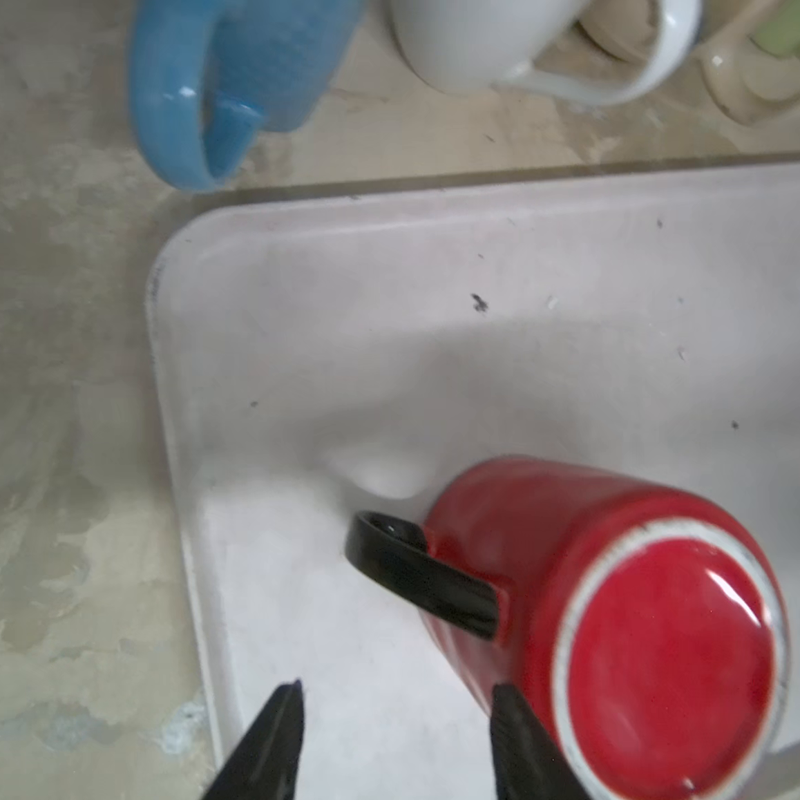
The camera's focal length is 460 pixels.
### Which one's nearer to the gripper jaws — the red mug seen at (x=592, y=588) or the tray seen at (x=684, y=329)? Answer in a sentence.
The answer is the red mug.

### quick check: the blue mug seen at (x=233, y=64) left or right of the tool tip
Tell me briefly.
Left, I think.

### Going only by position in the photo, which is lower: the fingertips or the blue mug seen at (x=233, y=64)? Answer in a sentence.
The fingertips are lower in the photo.

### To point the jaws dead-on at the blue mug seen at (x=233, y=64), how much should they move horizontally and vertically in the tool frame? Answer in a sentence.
Go 4.7 cm left and 10.8 cm up.

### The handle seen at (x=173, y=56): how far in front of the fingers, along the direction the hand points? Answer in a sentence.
It's 5.5 cm.

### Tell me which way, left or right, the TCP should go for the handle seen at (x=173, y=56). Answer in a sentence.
The answer is left.

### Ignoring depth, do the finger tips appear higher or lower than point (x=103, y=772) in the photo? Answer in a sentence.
The finger tips are higher in the photo.

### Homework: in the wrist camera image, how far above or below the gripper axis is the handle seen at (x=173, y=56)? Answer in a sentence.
It's 10.5 cm up.

